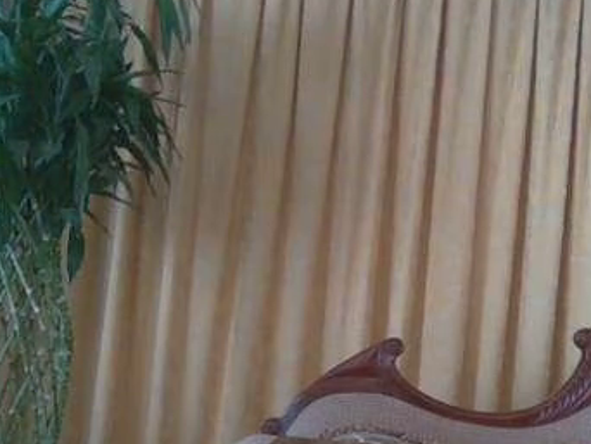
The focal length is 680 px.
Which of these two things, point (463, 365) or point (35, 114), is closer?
point (35, 114)

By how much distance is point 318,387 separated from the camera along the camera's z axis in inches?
74.34

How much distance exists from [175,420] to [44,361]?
2.305 feet

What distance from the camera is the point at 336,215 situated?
8.263ft

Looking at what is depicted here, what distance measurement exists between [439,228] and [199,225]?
879 millimetres

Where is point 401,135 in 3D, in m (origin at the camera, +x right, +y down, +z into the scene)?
(0.393, -0.315, 2.518)

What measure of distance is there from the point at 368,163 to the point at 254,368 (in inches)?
33.97

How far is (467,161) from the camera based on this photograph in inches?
96.86

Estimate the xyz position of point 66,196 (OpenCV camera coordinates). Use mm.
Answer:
(-601, -62, 1937)

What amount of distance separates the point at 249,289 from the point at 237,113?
0.650 m

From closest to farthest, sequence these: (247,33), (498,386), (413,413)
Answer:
(413,413), (498,386), (247,33)

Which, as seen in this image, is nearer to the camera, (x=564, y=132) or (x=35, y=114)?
(x=35, y=114)

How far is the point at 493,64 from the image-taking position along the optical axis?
250.5 cm

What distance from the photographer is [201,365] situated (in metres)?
2.518

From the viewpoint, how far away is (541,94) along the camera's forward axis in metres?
2.451

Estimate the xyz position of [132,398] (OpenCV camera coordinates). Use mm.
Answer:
(-589, 644, 2523)

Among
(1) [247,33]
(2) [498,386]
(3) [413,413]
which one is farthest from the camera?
(1) [247,33]

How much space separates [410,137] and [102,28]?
107.2 centimetres

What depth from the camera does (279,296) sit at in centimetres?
251.6

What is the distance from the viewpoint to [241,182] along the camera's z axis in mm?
2584

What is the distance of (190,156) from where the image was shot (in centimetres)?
262.3

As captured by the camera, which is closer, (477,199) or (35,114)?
(35,114)

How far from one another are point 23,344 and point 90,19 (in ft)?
2.986
